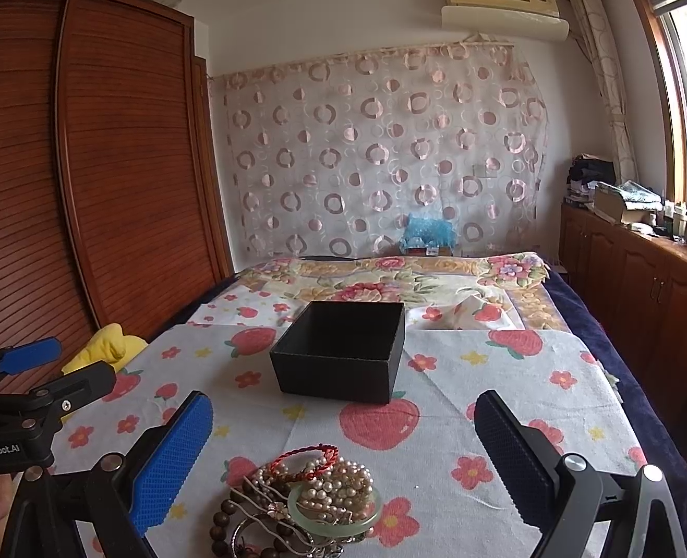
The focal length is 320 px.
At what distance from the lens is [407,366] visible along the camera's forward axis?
371mm

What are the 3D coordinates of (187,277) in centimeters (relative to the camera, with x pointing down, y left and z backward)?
(-1.7, 66.7, -126.0)

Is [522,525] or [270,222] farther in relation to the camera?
[270,222]

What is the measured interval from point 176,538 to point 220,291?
120.1 centimetres

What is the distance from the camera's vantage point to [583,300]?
156.6cm

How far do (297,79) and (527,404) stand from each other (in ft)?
7.595

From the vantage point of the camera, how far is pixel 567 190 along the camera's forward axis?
5.820 ft

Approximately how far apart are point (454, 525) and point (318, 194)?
2185 mm

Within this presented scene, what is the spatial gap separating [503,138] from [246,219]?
1925 mm

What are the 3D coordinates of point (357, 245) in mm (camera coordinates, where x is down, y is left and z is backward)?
(-239, -96, -2280)

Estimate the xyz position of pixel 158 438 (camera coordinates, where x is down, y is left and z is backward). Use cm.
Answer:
(4.4, 5.3, -7.2)

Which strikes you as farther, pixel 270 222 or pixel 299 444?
pixel 270 222

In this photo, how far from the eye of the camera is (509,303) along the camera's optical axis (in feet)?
3.468

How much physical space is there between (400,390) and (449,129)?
6.542ft

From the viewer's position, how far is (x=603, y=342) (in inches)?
28.99

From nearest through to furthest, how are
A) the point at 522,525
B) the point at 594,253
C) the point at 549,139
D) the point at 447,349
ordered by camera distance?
the point at 522,525 < the point at 447,349 < the point at 594,253 < the point at 549,139

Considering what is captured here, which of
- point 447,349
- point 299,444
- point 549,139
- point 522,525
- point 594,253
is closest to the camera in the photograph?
point 522,525

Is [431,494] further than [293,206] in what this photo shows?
No

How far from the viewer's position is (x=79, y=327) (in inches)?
28.94

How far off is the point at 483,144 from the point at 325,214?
1.189 m

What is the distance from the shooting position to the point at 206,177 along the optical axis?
4.473 feet

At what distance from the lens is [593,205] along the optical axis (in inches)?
57.10

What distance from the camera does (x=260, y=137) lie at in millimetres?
2127
